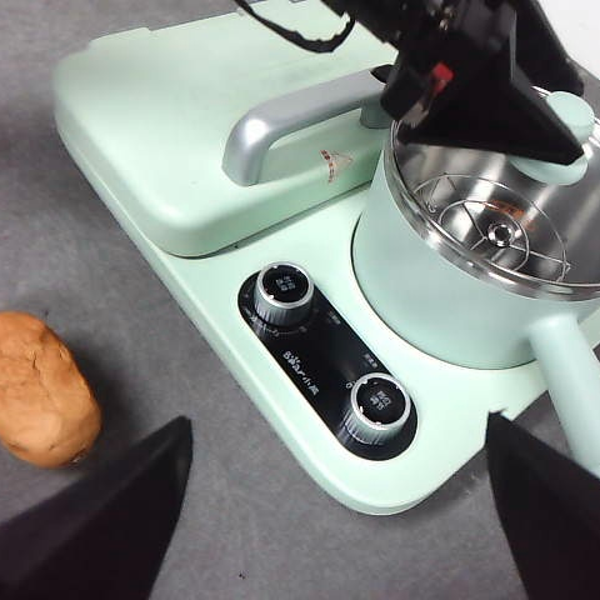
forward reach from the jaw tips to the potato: 0.152m
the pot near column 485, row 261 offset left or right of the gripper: 0.069m right
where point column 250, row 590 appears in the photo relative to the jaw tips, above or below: below
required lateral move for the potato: left
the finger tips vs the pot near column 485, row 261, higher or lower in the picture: lower
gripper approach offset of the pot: 0.153m
